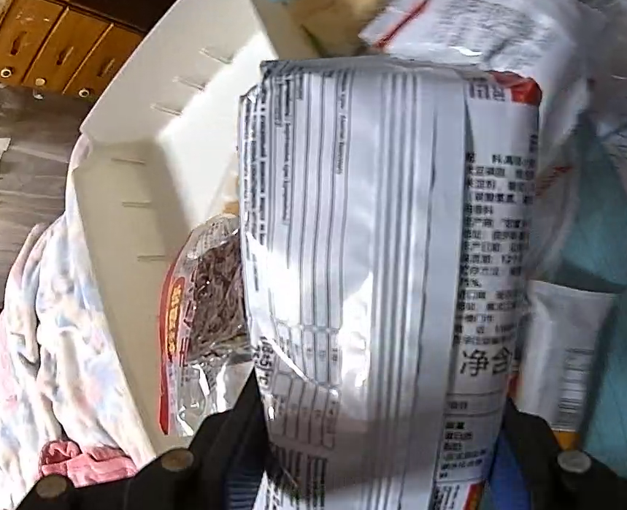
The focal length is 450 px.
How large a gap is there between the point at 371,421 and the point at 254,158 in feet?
0.189

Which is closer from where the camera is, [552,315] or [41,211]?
[552,315]

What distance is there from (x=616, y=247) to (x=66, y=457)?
104.9cm

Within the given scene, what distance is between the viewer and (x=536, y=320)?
0.222 meters

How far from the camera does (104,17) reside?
40.00 inches

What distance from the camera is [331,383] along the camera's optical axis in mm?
89

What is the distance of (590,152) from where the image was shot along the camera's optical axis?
0.223 m

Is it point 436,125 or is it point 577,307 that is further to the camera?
point 577,307

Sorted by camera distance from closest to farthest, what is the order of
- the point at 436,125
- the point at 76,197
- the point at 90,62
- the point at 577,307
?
the point at 436,125 → the point at 577,307 → the point at 76,197 → the point at 90,62

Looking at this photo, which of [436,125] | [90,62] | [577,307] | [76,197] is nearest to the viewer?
[436,125]

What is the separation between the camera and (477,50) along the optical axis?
0.177 m

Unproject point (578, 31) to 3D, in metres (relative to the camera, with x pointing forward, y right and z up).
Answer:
(0.155, 0.114, 0.102)

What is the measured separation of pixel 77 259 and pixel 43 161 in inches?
33.74

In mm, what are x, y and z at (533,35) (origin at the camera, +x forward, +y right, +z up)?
(162, 94, 98)

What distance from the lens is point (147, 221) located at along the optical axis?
0.427 m

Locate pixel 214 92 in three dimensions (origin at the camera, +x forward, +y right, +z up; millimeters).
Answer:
(393, -95, 150)

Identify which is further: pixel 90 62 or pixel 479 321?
pixel 90 62

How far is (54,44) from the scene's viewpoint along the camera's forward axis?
100.7 cm

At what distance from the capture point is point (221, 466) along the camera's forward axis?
0.257 feet

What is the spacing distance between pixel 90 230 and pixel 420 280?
36.9 centimetres

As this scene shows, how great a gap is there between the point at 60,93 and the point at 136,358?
48.63 inches

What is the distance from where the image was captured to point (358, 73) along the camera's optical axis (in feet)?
0.252

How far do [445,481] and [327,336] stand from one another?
42mm
